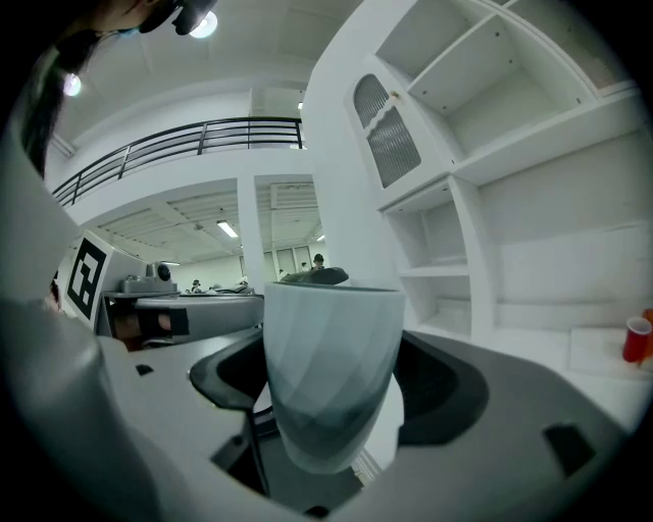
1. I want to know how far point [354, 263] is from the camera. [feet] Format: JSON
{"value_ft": 4.3}
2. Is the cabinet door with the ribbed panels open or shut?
The cabinet door looks shut.
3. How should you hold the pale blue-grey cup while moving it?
Gently but firmly, by its sides.
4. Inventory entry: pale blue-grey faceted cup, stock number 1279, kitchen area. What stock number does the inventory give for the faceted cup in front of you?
The inventory gives its stock number as 1279.
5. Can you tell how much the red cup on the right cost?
No, I can't tell its price from the photo.
